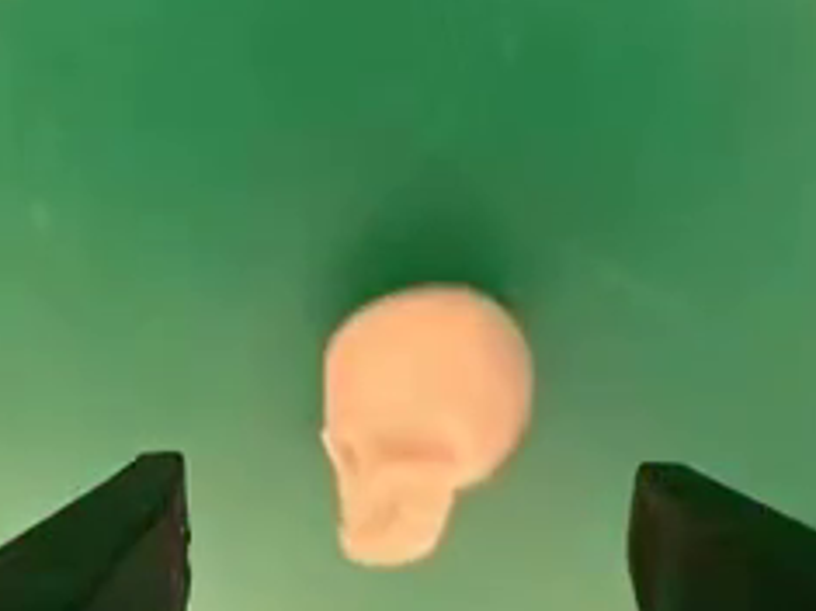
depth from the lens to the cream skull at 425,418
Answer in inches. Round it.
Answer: 5
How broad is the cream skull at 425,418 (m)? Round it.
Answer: 0.02
